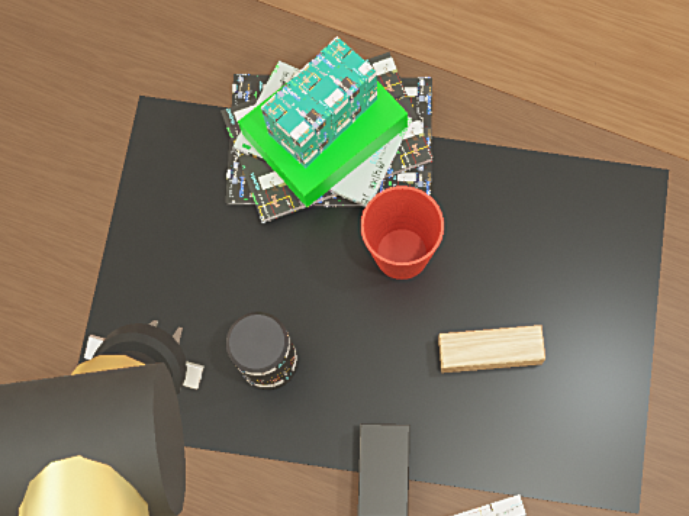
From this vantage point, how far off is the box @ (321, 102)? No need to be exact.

1.2 m.

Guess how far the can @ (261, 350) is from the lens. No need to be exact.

1.2 m.

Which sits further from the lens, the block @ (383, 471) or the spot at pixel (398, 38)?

The spot at pixel (398, 38).

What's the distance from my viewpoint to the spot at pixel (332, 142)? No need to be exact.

1.3 m.

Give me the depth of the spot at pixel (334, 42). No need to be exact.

1.2 m.

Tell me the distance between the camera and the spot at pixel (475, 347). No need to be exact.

1.3 m.

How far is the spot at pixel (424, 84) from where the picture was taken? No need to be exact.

1.4 m.

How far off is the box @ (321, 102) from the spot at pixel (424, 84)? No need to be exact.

0.2 m.

